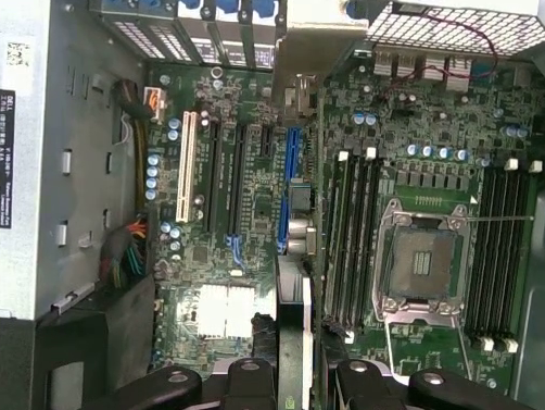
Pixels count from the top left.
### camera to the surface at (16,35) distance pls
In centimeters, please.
Around 19 cm.

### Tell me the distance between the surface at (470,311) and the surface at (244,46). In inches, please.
11 in or so.

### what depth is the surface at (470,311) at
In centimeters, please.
The depth is 35 cm.

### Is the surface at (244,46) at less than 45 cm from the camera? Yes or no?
yes

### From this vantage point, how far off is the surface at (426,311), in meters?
I'd estimate 0.35 m.

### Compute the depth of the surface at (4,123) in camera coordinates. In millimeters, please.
197 mm.

